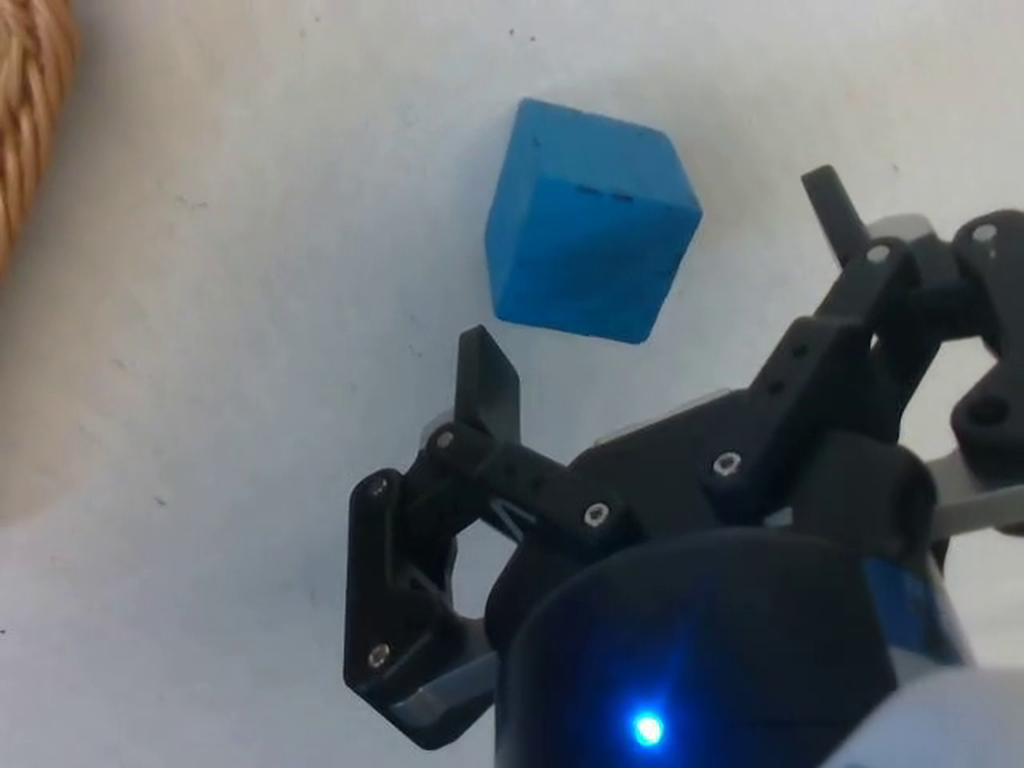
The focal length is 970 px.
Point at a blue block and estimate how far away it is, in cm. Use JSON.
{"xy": [589, 223], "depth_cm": 27.0}
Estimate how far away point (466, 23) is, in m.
0.282
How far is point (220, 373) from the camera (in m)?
0.355
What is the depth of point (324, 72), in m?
0.288
